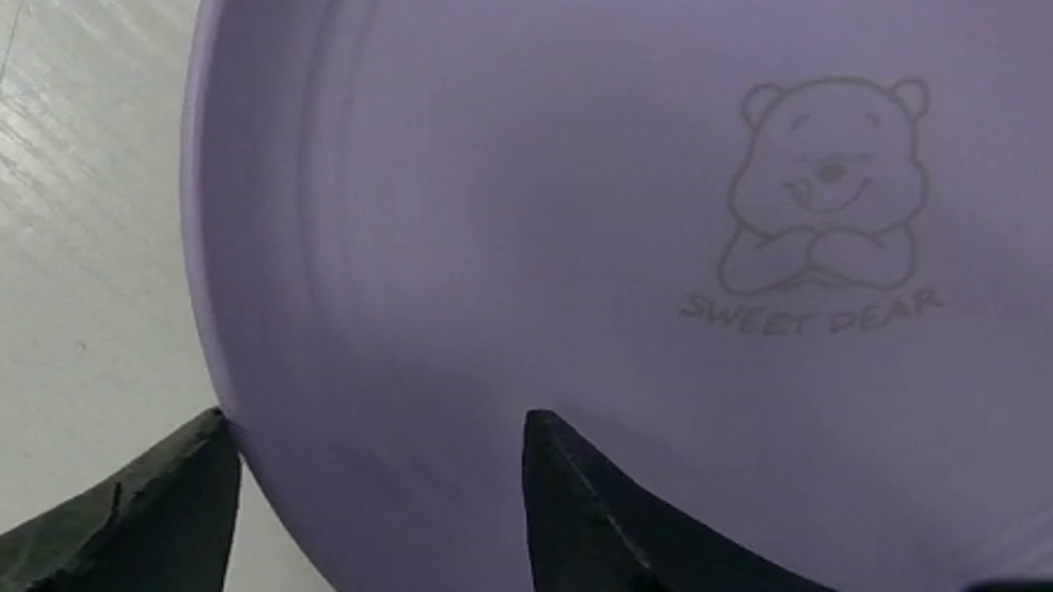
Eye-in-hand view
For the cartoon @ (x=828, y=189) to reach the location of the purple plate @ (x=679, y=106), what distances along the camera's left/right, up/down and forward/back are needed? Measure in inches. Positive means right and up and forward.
(-1.0, 0.5, -0.2)
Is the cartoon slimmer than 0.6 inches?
No
